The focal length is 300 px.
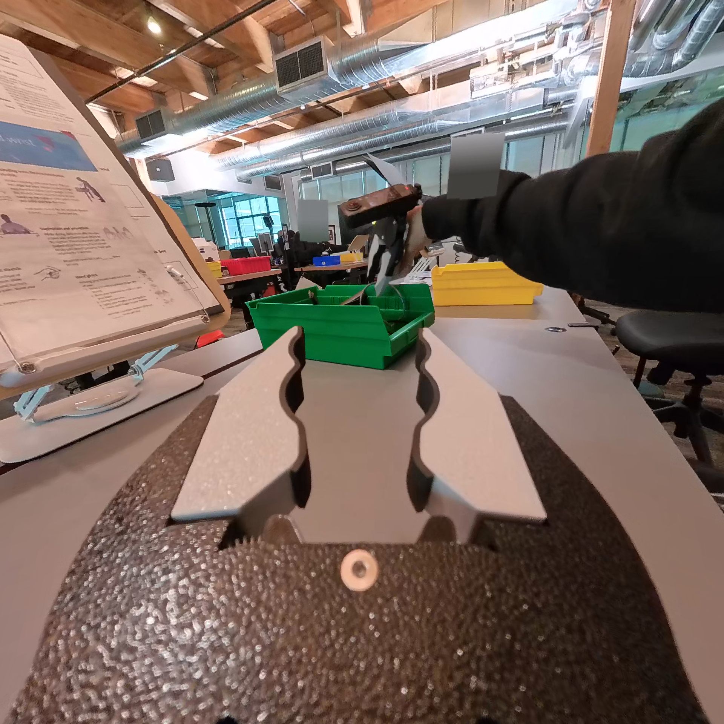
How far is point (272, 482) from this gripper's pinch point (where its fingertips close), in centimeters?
9.6

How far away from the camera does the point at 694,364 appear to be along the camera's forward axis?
1.032 m

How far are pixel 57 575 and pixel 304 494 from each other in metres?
0.244

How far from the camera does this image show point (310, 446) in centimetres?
30.6

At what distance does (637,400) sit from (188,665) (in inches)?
17.25

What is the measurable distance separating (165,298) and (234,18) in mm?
3849

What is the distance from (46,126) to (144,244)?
17.0cm

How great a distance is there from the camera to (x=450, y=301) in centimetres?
89.1

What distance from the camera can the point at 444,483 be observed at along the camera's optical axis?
6.8 cm

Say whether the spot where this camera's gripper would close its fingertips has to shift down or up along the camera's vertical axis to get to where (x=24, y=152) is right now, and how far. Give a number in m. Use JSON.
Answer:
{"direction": "up", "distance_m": 0.228}

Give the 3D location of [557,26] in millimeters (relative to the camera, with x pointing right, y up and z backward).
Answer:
(1899, 3254, -2950)

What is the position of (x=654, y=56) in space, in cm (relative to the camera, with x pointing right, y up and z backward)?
(312.9, 326.6, -324.6)

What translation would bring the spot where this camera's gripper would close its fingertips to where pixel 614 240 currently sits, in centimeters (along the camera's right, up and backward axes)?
(25.7, 10.9, -15.7)

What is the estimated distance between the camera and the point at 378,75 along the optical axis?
326.8 centimetres

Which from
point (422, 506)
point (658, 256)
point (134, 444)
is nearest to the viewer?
point (422, 506)

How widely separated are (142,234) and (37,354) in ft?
0.734

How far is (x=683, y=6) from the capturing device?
98.30 inches

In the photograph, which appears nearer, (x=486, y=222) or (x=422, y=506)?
(x=422, y=506)

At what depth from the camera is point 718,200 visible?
25.0 cm

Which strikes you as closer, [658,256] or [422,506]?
[422,506]

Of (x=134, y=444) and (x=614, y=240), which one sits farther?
(x=134, y=444)

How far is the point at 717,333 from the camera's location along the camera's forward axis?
1.025 m

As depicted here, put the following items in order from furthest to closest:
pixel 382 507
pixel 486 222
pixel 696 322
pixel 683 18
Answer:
pixel 683 18
pixel 696 322
pixel 486 222
pixel 382 507

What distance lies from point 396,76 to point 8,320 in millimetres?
5564

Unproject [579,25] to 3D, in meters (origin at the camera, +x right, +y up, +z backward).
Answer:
(2.175, 3.365, -3.034)

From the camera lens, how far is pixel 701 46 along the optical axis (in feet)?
9.944

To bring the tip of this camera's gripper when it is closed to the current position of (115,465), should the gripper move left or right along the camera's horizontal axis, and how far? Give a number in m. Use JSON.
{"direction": "left", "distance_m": 0.247}
